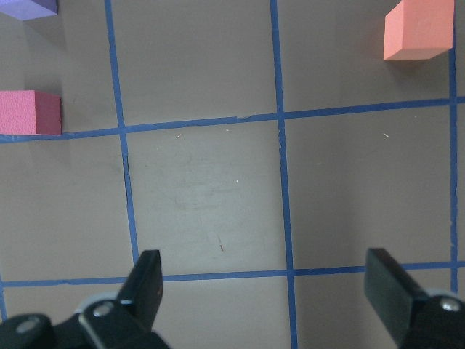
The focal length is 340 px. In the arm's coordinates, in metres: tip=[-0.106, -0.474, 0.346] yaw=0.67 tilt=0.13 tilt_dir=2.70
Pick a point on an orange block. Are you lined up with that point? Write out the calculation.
Orange block: pixel (418, 29)
Going straight down, the gripper lands at: (265, 178)
Offset right in the image: about 0.187 m
Offset up in the image: about 0.188 m
Image right, in the arm's axes = (cos(yaw), sin(yaw)) = (cos(0.67), sin(0.67)) = (0.784, 0.621)
Image up, in the arm's axes = (-sin(yaw), cos(yaw)) = (-0.621, 0.784)
Move = offset right * image right + offset up * image up = 0.187 * (0.784, 0.621) + 0.188 * (-0.621, 0.784) = (0.030, 0.264) m
Target = tip + move = (-0.106, -0.474) + (0.030, 0.264) = (-0.076, -0.210) m
Length of the move = sqrt(0.030^2 + 0.264^2) = 0.266 m
Lined up (within 0.02 m)? 0.266 >= 0.02, so no
